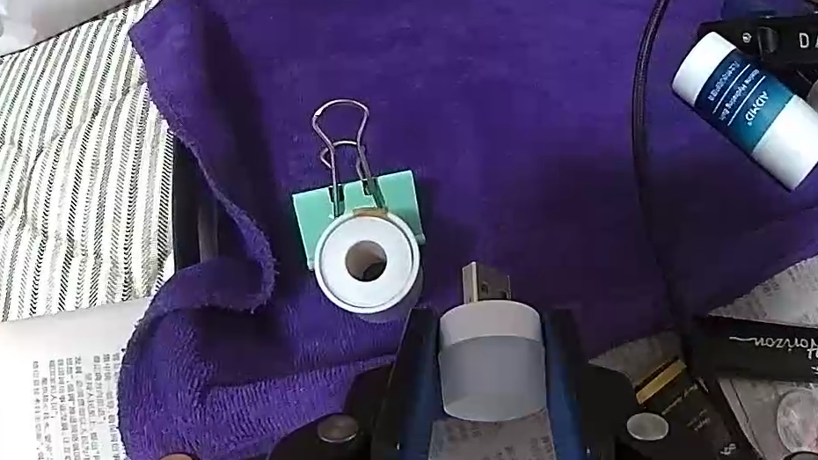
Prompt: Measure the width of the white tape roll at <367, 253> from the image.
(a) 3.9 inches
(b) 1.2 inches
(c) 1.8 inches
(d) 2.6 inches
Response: b

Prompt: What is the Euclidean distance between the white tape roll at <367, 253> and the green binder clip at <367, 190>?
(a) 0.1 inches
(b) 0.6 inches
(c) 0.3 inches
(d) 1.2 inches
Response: d

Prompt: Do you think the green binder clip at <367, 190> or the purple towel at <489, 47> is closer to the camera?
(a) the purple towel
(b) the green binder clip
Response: b

